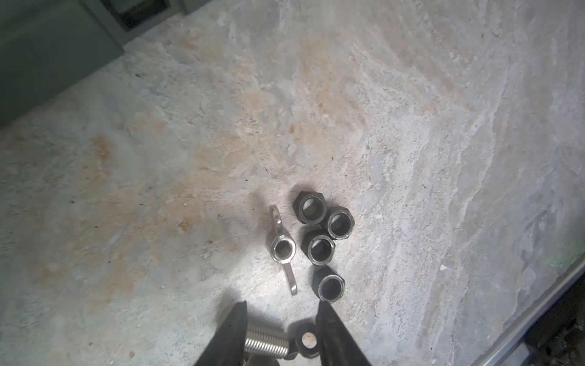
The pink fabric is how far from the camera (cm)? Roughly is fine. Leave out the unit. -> Pink fabric not visible
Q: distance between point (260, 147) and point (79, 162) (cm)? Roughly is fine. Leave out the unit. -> 11
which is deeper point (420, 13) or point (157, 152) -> point (420, 13)
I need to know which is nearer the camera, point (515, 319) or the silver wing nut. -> silver wing nut
